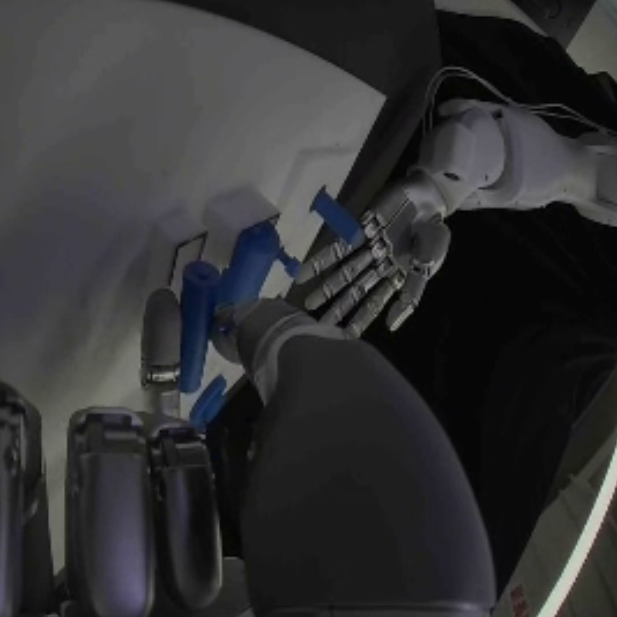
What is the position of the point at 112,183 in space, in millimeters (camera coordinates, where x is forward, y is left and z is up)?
(77, 55, 32)

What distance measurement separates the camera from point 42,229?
0.061m

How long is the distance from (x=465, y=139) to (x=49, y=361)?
405 mm

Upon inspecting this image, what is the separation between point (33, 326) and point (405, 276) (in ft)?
1.237

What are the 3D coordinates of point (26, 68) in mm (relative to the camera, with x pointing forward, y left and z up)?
(38, 49, 42)

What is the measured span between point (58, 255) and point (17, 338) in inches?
1.08

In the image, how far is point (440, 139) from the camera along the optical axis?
1.132 feet

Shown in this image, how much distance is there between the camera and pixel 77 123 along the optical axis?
5.6 centimetres

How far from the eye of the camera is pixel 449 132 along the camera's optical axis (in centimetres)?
33.8

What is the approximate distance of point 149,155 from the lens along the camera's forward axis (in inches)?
3.33

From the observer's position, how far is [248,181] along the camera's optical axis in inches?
5.86

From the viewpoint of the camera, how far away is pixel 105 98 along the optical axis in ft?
0.195

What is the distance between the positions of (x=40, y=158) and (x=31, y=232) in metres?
0.018

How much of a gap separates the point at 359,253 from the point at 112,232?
1.021 ft

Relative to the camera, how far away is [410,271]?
352 millimetres

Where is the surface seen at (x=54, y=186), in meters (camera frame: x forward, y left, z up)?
(0.059, 0.061, 0.028)

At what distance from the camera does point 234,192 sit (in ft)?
0.472

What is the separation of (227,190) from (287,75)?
0.162ft
